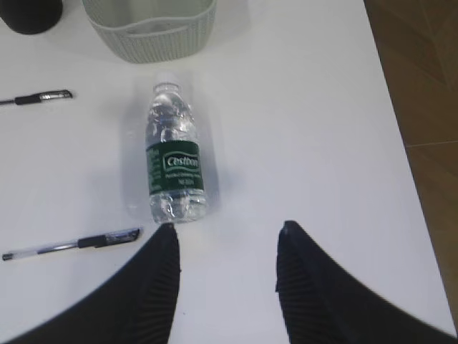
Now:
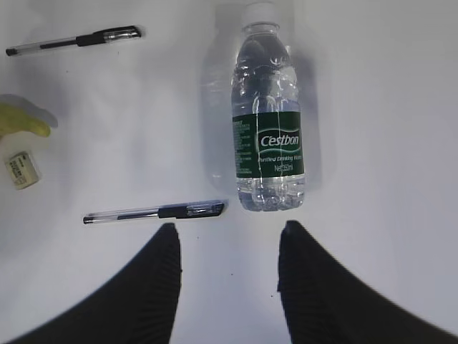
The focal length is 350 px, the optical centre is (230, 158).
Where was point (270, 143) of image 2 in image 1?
[175, 163]
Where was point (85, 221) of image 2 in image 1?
[4, 258]
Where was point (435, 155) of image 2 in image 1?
[300, 178]
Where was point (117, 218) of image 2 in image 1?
[37, 253]
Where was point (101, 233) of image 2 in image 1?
[17, 270]
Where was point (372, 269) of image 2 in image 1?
[265, 273]
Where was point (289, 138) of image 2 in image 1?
[189, 160]
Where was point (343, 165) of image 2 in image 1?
[235, 190]
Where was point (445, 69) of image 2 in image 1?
[298, 119]
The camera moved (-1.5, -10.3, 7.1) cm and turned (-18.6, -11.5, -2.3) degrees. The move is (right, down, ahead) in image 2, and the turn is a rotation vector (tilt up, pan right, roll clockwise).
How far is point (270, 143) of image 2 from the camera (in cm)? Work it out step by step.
Match in image 1: (175, 163)
Lens distortion: small
Without the rotation = (175, 163) rotated by (18.6, 11.5, 2.3) degrees = (248, 45)
Parallax in y = 45 - 143 = -98 px
Pixels from centre = 45 - 158 = -113 px
Depth = (focal length * move down - pixels from centre * move ahead) / parallax = (350 * (-10.3) - (-113) * 7.1) / (-98) = (-3605 - (-802.3)) / (-98) = -2802.7 / (-98) = 28.6 cm
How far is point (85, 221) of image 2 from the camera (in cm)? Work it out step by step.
Match in image 1: (4, 258)
Lens distortion: small
Without the rotation = (4, 258) rotated by (18.6, 11.5, 2.3) degrees = (98, 131)
Parallax in y = 131 - 221 = -90 px
Pixels from centre = 131 - 158 = -27 px
Depth = (focal length * move down - pixels from centre * move ahead) / parallax = (350 * (-10.3) - (-27) * 7.1) / (-90) = (-3605 - (-191.7)) / (-90) = -3413.3 / (-90) = 37.9 cm
